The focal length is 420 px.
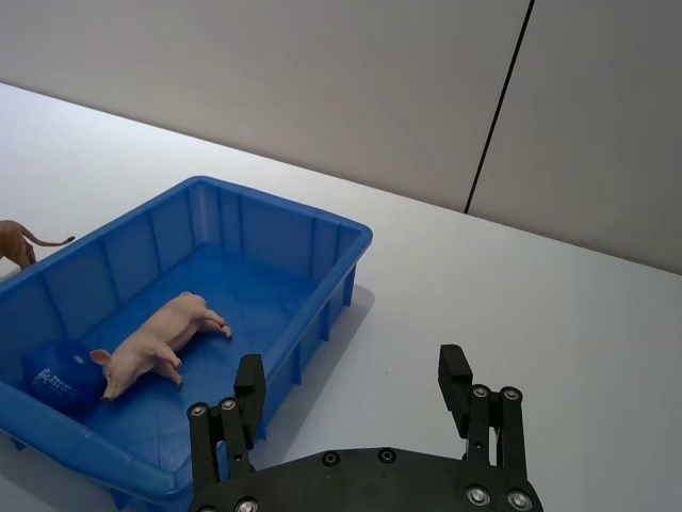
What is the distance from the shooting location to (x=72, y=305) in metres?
0.292

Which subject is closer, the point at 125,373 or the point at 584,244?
the point at 125,373

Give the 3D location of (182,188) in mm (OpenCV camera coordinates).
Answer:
(-136, -60, 366)

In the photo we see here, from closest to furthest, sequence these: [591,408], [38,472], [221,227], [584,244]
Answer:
[38,472]
[591,408]
[221,227]
[584,244]

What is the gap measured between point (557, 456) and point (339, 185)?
0.383 meters

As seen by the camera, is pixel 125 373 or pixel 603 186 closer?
pixel 125 373

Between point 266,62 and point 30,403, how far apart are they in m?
0.477

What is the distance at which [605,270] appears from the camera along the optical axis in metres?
0.457

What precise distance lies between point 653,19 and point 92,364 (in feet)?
1.763

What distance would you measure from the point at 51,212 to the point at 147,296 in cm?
18.9

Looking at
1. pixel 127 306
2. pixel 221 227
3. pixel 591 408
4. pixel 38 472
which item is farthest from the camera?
pixel 221 227

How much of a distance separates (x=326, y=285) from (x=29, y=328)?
0.193 m

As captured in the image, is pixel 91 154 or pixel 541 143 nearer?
pixel 541 143

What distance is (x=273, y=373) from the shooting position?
22.5 cm

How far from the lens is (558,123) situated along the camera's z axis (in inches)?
17.71

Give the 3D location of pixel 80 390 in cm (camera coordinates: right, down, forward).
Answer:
(-15.5, 8.1, 25.0)

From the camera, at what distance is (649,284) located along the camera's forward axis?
0.446 meters

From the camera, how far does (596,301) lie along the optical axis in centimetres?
41.3

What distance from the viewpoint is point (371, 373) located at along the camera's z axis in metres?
0.314

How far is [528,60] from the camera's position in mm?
432

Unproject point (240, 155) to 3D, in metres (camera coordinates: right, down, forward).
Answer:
(-0.138, -0.143, 0.590)

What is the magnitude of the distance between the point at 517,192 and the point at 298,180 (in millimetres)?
272

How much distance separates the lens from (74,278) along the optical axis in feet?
0.944
